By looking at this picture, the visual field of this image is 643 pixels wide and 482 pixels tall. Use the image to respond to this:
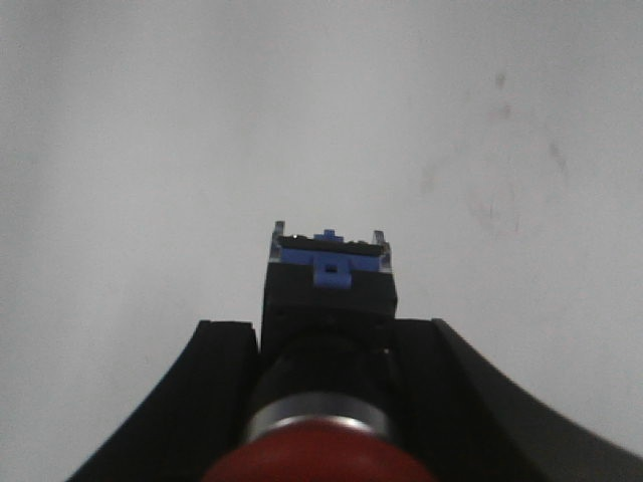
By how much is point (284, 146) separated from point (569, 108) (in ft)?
0.585

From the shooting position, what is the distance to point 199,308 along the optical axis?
312 millimetres

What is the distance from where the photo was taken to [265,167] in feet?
1.060

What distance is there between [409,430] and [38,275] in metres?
0.313

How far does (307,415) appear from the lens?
3.04 inches

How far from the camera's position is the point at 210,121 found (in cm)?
33.1

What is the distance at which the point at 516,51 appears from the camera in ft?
1.043

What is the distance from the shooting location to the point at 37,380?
1.030 ft

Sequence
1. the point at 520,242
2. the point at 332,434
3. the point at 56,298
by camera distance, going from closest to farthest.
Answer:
the point at 332,434 → the point at 520,242 → the point at 56,298

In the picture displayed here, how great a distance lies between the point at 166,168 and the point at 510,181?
0.220 m

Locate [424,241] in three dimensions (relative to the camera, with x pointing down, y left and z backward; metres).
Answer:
(0.010, -0.063, -0.305)

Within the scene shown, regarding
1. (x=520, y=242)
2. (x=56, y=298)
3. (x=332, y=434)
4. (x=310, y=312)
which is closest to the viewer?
(x=332, y=434)

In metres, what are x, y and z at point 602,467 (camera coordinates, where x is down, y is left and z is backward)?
(0.031, -0.035, -0.063)

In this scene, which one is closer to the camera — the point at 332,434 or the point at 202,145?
the point at 332,434

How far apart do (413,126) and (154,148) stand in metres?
0.171

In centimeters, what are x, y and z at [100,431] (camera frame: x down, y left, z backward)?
(12.6, 13.4, -30.5)

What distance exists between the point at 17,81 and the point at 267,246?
21.3 centimetres

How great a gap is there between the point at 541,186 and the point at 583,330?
0.088m

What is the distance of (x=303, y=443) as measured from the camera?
6.6 centimetres

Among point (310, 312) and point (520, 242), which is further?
point (520, 242)

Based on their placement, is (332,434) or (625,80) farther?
(625,80)

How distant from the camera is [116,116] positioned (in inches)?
13.30

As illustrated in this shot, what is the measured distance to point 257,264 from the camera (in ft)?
1.028
